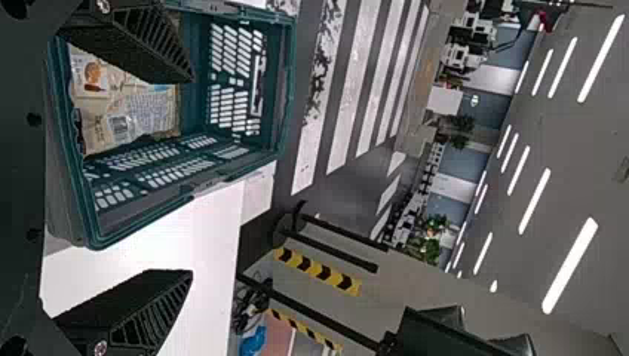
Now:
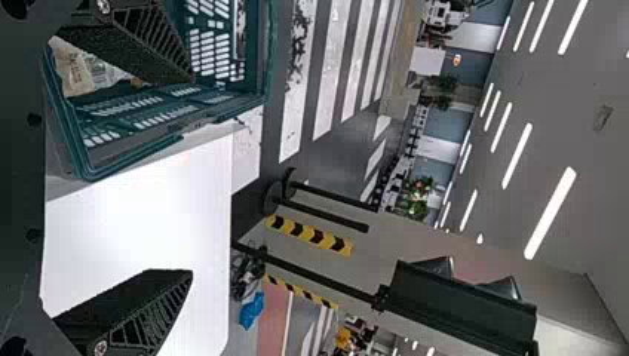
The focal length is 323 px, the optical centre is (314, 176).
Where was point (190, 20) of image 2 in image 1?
[213, 76]
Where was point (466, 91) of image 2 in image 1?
[483, 131]
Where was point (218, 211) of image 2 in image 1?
[225, 253]
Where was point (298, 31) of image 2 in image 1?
[319, 70]
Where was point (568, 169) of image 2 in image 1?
[589, 220]
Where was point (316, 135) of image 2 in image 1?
[330, 169]
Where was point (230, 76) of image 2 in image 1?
[246, 130]
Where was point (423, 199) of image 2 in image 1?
[436, 238]
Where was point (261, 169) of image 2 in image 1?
[273, 200]
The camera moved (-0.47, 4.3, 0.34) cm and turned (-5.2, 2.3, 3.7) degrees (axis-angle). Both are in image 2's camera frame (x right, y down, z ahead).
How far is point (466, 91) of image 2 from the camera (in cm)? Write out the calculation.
Match in image 1: (483, 131)
Lens distortion: small
Without the rotation = (483, 131) rotated by (5.2, -2.3, -3.7) degrees = (466, 91)
Disparity in x = 466 - 466 = 0 px, too small to triangulate
Depth by eye ≈ 1399.5 cm
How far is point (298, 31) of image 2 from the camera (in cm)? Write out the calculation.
Match in image 1: (319, 70)
Lens distortion: small
Without the rotation = (319, 70) rotated by (5.2, -2.3, -3.7) degrees = (298, 37)
Disparity in y = 37 - 31 = 6 px, too small to triangulate
Depth by eye ≈ 244.4 cm
